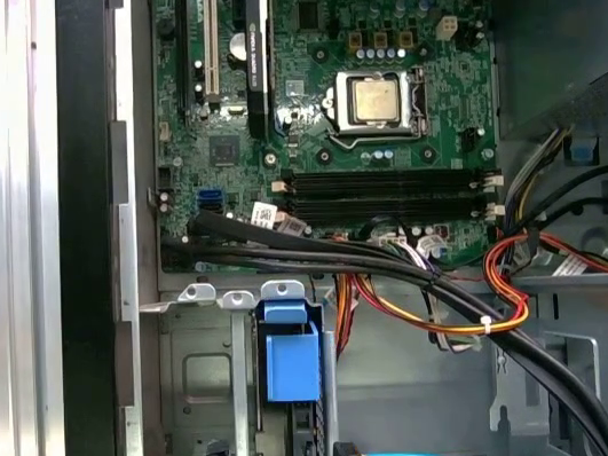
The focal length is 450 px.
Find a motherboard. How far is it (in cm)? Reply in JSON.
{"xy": [233, 150], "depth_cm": 32.1}
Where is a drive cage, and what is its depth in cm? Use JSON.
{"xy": [198, 390], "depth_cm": 33.1}
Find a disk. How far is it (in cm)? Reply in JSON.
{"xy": [291, 351], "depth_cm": 17.9}
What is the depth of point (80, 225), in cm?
16.4
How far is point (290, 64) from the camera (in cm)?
32.4
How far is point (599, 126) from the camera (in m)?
0.314
